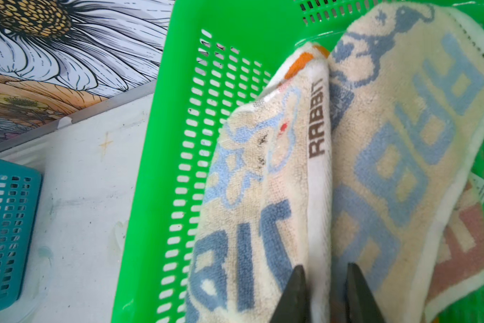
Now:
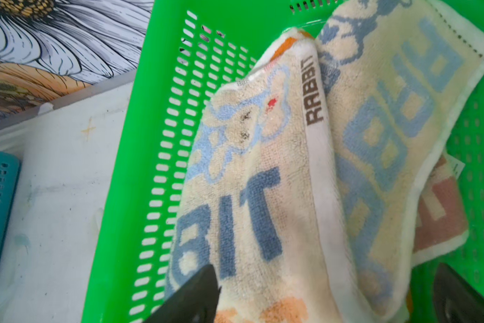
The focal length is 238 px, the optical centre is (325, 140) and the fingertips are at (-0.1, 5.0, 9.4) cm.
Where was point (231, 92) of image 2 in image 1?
[248, 114]
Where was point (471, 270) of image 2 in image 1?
out of view
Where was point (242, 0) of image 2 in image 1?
[255, 15]
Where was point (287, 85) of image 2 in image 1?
[296, 111]
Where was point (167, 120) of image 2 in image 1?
[185, 142]
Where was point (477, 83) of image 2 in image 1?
out of view
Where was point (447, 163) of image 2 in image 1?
[473, 187]
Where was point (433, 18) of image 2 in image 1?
[456, 34]
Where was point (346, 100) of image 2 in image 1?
[359, 126]
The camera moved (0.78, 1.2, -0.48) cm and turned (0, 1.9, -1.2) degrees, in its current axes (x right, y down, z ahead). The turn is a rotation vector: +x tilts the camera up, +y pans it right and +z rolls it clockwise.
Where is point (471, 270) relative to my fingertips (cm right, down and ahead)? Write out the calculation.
Same point in image 1: out of view, so can't triangulate
Depth ≈ 15.2 cm
Right of the camera ≈ 9.4 cm
Down from the camera ≈ 7.7 cm
Offset = (right, down, depth) − fingertips = (9.4, 7.7, 15.2) − (-0.1, 5.0, 9.4) = (9.5, 2.7, 5.8) cm
Would the fingertips close on that exact spot? no
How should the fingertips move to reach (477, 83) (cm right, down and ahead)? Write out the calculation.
Same point in image 1: out of view, so can't triangulate
Depth ≈ 17.0 cm
Right of the camera ≈ 10.9 cm
Down from the camera ≈ -3.9 cm
Offset = (right, down, depth) − fingertips = (10.9, -3.9, 17.0) − (-0.1, 5.0, 9.4) = (11.0, -8.9, 7.6) cm
Would the fingertips close on that exact spot? no
